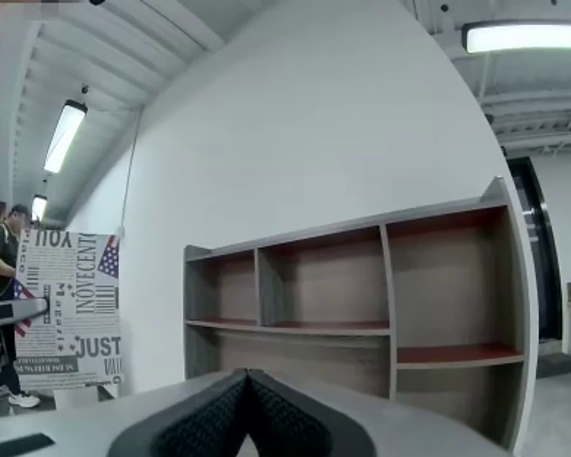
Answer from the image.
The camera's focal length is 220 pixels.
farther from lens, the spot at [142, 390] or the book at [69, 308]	the spot at [142, 390]
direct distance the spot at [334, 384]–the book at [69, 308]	623 mm
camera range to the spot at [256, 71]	1015 mm
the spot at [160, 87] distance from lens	1695 mm
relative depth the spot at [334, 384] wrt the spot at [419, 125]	-87 mm
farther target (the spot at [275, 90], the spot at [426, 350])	the spot at [275, 90]
